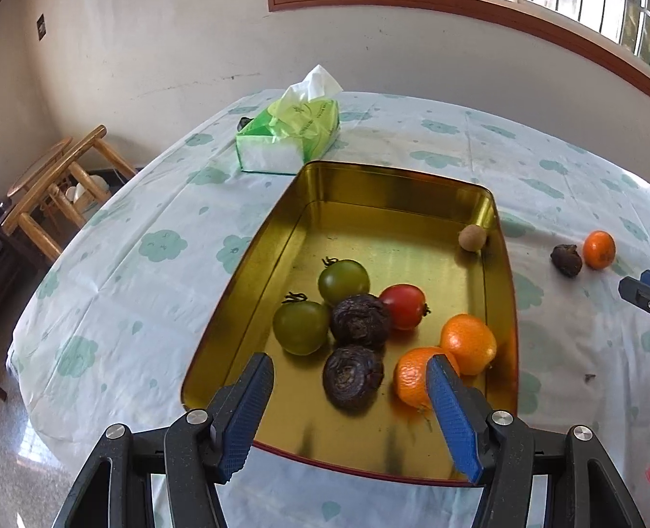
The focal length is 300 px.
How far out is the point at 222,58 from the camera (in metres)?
0.898

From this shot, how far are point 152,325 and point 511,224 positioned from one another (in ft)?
1.171

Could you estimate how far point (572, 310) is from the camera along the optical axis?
0.198m

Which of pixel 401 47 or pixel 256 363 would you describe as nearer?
pixel 256 363

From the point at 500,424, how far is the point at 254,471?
15.1 cm

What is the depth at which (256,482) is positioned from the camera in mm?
142

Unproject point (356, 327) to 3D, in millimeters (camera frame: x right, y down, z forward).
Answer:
(19, 39, 180)

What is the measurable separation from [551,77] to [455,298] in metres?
0.901

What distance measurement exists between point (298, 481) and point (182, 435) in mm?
117

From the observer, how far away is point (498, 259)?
0.641ft

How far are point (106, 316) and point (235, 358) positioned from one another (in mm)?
154

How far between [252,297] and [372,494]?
158 mm

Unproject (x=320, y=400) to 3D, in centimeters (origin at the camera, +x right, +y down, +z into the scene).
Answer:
(-0.4, 8.7, 17.6)

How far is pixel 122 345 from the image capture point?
208mm

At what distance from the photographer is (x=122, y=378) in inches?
7.45

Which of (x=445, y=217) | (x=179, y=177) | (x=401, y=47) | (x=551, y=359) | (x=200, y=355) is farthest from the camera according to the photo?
(x=401, y=47)

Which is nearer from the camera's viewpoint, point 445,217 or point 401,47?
point 445,217

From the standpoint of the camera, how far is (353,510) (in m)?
0.128

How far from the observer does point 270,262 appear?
0.238 m

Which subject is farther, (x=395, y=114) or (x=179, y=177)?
(x=395, y=114)

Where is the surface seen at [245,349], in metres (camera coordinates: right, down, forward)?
(-0.058, 0.061, 0.201)

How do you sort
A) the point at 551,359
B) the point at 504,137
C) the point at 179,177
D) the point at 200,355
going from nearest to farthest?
the point at 200,355
the point at 551,359
the point at 179,177
the point at 504,137

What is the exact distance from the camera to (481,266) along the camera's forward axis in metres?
0.237
